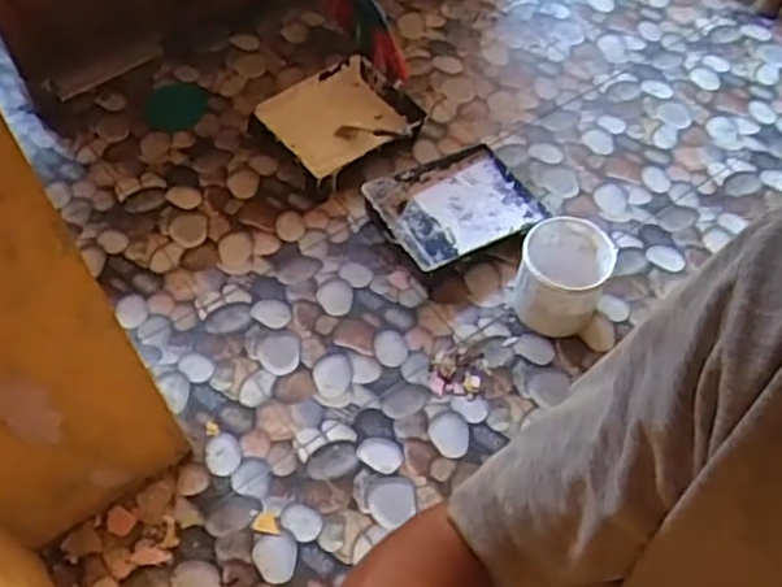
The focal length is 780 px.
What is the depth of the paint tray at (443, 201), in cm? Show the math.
Opposite edges: (388, 234), (516, 177)
True span ≈ 33.1 cm
Apparent span = √((516 − 388)² + (234 − 177)²) = 140 px
Depth = focal length × true span ÷ apparent span = 780 × 33.1 ÷ 140 = 184.4 cm
